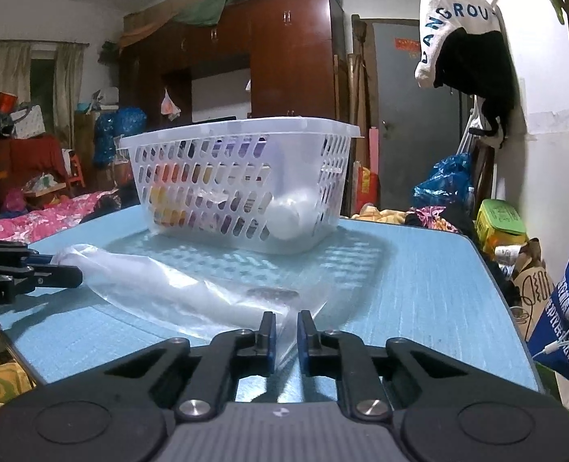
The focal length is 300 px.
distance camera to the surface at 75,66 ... 281.1 centimeters
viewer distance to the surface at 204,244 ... 33.6 centimeters
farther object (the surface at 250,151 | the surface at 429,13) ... the surface at 429,13
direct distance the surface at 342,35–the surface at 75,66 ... 330.2 centimeters
